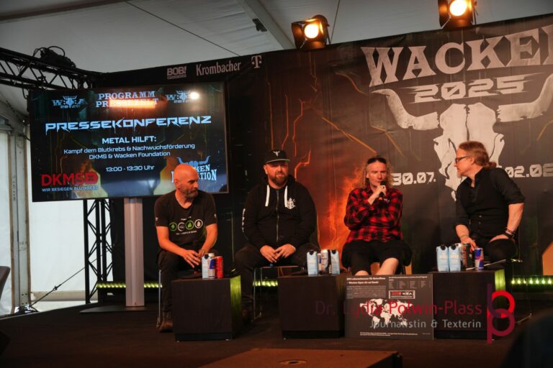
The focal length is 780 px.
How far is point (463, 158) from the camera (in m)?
5.397
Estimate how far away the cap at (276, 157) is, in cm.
600.0
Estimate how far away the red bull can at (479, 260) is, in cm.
485.0
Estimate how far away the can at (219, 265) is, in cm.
513.0
